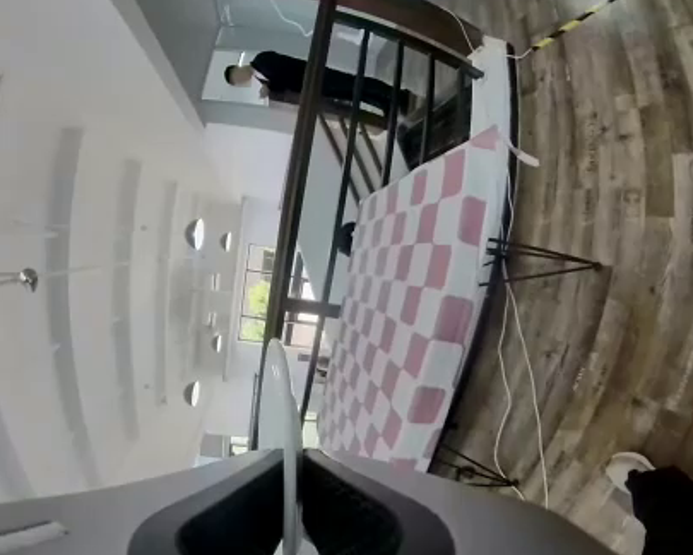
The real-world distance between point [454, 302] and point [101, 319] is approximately 461.6 centimetres.
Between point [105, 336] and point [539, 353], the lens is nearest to point [539, 353].
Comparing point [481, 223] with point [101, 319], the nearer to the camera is point [481, 223].
